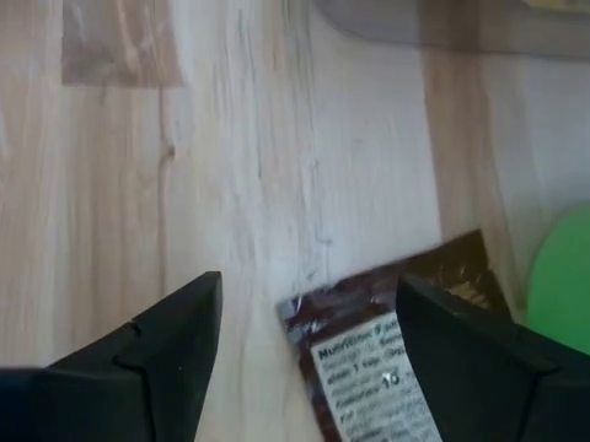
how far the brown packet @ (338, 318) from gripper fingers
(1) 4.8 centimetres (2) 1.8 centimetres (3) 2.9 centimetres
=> 3
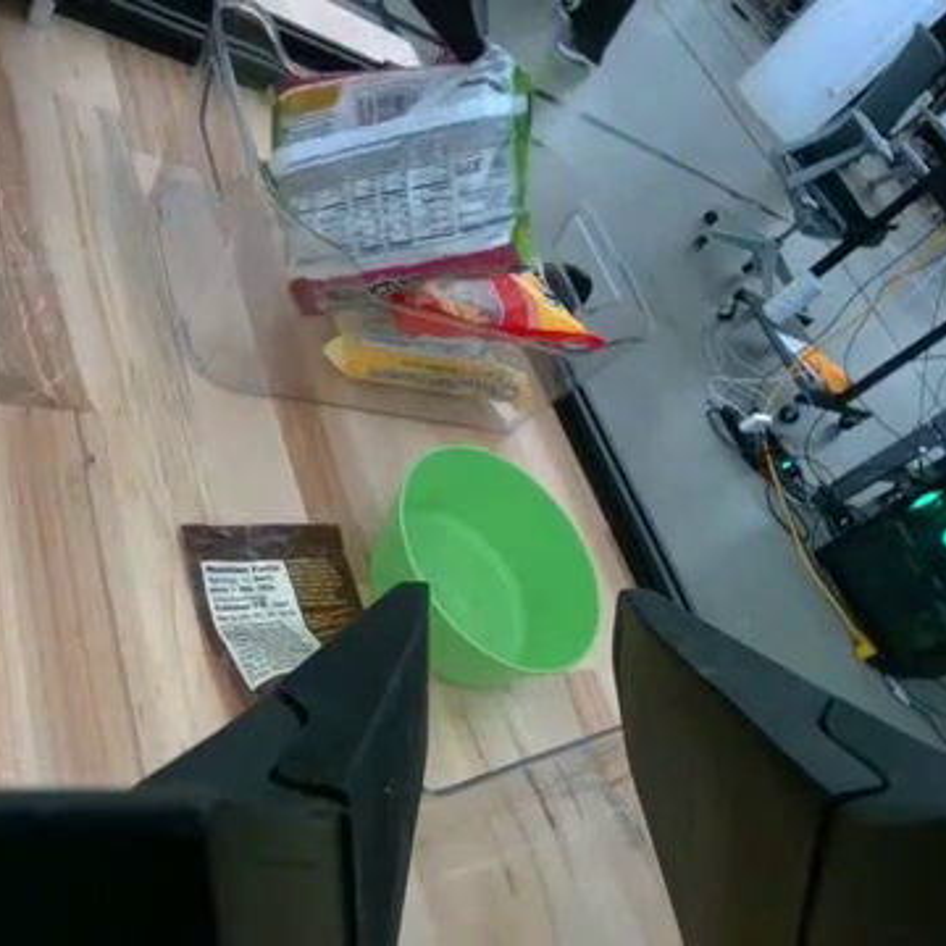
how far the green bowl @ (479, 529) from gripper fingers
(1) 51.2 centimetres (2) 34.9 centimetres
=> 2
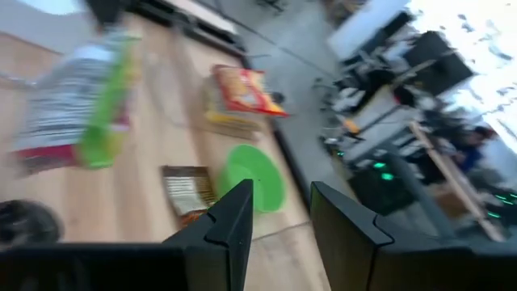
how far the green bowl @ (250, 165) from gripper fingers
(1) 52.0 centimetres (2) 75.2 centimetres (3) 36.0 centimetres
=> 3
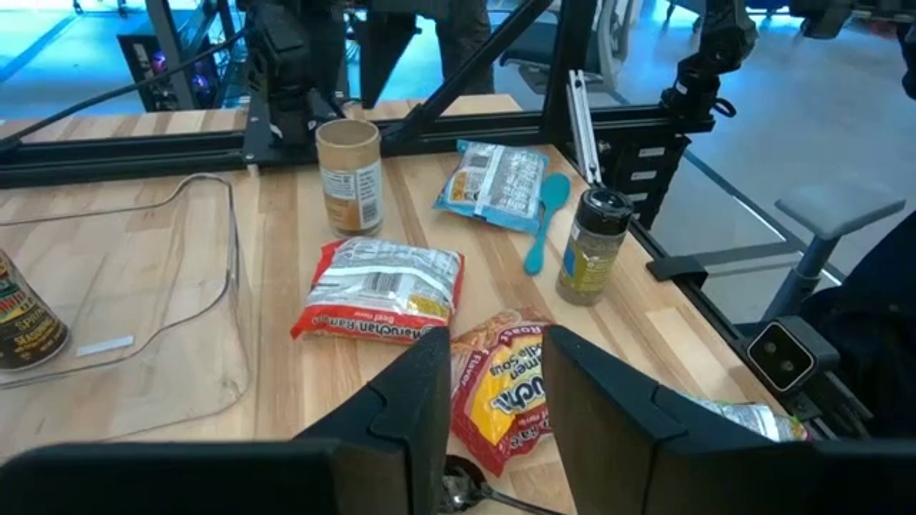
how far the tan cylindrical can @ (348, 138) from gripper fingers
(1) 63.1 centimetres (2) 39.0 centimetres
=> 2
